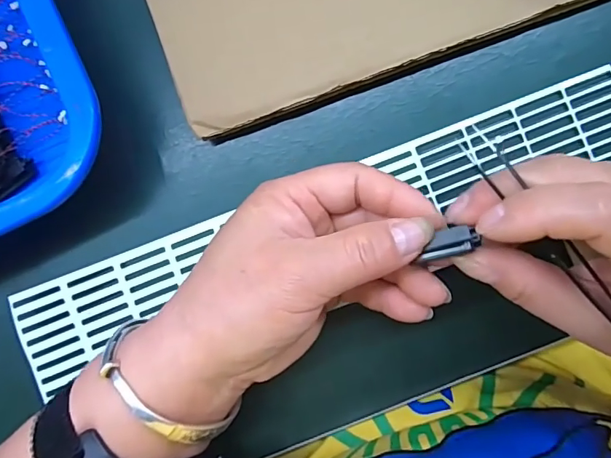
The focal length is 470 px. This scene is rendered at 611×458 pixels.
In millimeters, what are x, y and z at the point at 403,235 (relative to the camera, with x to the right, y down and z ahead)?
(38, 2, 183)

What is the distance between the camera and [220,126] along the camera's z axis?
23.4 centimetres

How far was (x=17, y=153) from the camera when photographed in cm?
24.9

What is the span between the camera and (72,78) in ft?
0.673

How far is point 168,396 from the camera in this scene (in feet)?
0.631

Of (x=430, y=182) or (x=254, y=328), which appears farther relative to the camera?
(x=430, y=182)

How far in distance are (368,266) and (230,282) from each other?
52mm

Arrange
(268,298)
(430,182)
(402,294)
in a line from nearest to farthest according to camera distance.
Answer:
(268,298) → (402,294) → (430,182)

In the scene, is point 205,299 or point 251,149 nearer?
point 205,299

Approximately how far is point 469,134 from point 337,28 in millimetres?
89

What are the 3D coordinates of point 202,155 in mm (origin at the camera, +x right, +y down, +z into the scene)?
(-55, -41, 254)

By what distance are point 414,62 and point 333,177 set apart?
8.2 cm

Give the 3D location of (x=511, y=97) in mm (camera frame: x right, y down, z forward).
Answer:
(110, -71, 241)

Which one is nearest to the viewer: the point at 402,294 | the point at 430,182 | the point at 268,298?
the point at 268,298

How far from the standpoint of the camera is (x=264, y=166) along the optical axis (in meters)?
0.253

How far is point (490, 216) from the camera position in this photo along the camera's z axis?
0.172 meters

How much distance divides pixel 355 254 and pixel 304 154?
9.1cm

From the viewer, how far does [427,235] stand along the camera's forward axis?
0.186 metres

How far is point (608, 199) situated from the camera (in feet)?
0.493

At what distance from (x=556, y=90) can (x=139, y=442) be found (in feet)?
0.839

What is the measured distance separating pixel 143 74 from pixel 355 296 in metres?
0.158

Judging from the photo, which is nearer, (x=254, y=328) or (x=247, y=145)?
(x=254, y=328)

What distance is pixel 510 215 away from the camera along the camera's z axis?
165 mm
